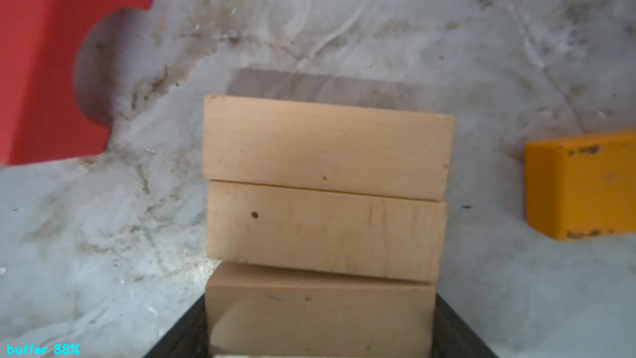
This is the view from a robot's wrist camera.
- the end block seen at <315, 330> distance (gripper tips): 1.2 centimetres
